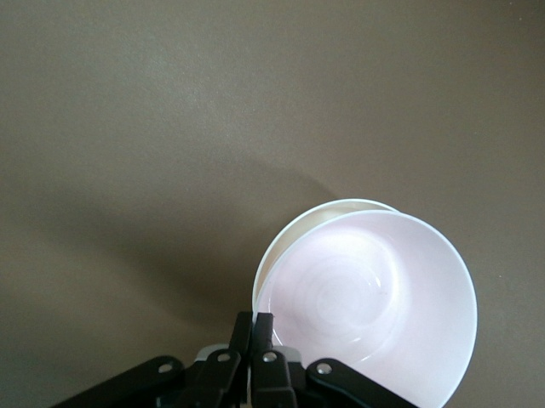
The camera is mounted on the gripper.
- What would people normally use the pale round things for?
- Holding or serving food
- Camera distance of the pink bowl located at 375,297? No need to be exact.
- Approximately 8 in
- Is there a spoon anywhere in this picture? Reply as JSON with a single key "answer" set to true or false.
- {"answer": false}
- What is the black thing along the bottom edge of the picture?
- It is a black gripper with silver screws.
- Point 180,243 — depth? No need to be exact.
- Approximately 9 in
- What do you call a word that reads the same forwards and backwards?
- A word that reads the same in both directions is called a palindrome.
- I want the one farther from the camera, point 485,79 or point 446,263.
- Point 485,79
